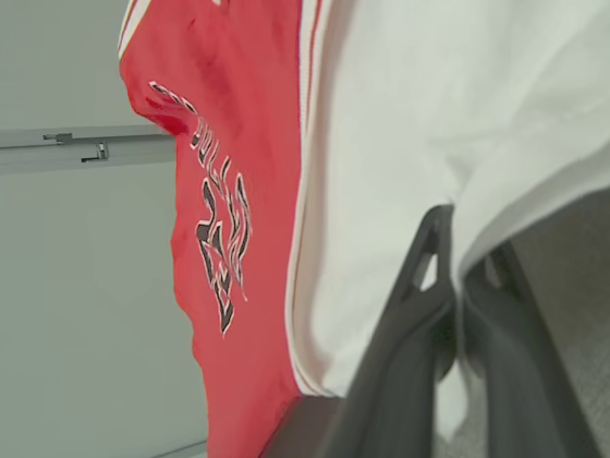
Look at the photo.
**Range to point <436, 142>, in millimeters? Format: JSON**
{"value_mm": 132}

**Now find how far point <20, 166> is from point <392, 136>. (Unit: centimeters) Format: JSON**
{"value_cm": 74.3}

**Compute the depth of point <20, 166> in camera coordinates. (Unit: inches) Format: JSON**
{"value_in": 30.9}

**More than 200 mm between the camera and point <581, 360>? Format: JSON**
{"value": false}

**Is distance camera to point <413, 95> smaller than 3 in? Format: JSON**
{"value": false}

